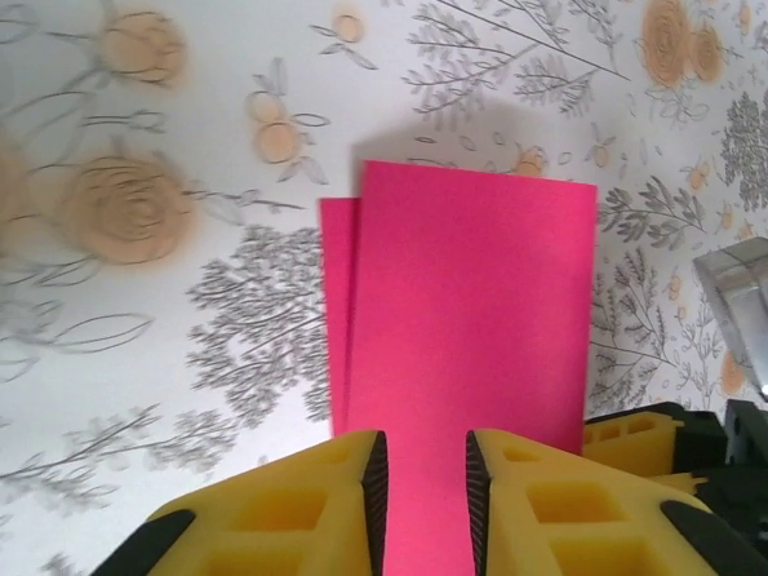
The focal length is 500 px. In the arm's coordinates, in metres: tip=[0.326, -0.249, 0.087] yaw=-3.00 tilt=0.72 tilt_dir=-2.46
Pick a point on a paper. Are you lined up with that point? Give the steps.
Paper: at (340, 213)
Where the gripper would land, going straight down: (281, 363)
Gap right in the picture ≈ 0.020 m
Gap up in the picture ≈ 0.045 m
Picture right, in the arm's axes = (cos(yaw), sin(yaw)) = (cos(-3.00), sin(-3.00)) = (-0.990, -0.141)
Picture up, in the arm's axes = (-sin(yaw), cos(yaw)) = (0.141, -0.990)
Move = gap right × picture right + gap up × picture up = 0.020 × (-0.990, -0.141) + 0.045 × (0.141, -0.990) = (-0.013, -0.047) m
Target = tip + move = (0.326, -0.249) + (-0.013, -0.047) = (0.313, -0.296) m
Length of the move = √((-0.013)² + (-0.047)²) = 0.049 m
Lined up (within 0.02 m)? 0.049 ≥ 0.02, so no
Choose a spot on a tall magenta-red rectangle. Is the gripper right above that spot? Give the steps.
Tall magenta-red rectangle: at (474, 262)
Where the gripper would land, going straight down: (281, 363)
Gap right in the picture ≈ 0.056 m
Gap up in the picture ≈ 0.028 m
Picture right, in the arm's axes = (cos(yaw), sin(yaw)) = (cos(-3.00), sin(-3.00)) = (-0.990, -0.141)
Picture up, in the arm's axes = (-sin(yaw), cos(yaw)) = (0.141, -0.990)
Move = gap right × picture right + gap up × picture up = 0.056 × (-0.990, -0.141) + 0.028 × (0.141, -0.990) = (-0.051, -0.036) m
Target = tip + move = (0.326, -0.249) + (-0.051, -0.036) = (0.275, -0.285) m
Length of the move = √((-0.051)² + (-0.036)²) = 0.062 m
Lined up (within 0.02 m)? 0.062 ≥ 0.02, so no
